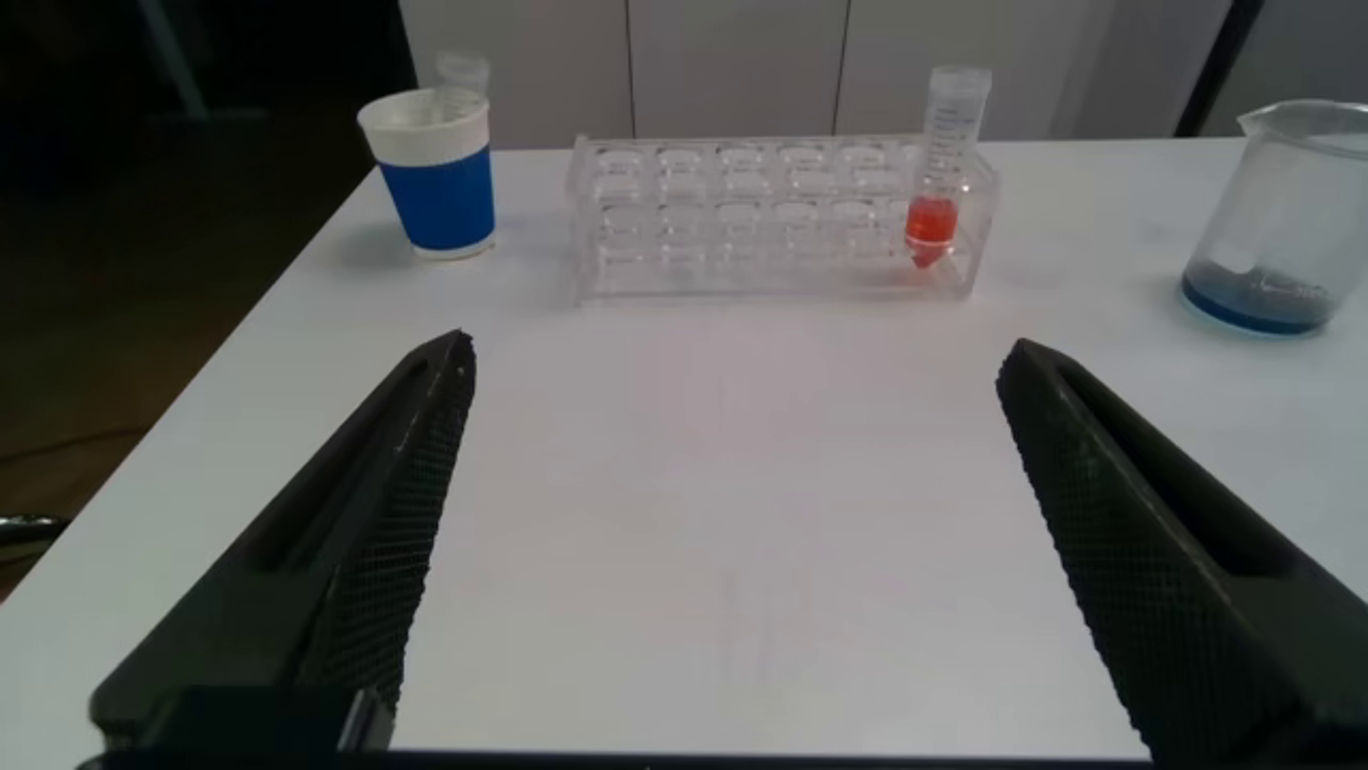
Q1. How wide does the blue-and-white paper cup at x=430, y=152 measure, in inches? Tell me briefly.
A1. To grasp the blue-and-white paper cup at x=430, y=152, the gripper must open about 2.5in.

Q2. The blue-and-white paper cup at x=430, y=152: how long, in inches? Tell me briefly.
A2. Measured along its longest side, the blue-and-white paper cup at x=430, y=152 is about 4.3in.

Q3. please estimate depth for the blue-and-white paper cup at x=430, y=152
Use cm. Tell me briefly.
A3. The blue-and-white paper cup at x=430, y=152 appears at a camera distance of 40.9cm.

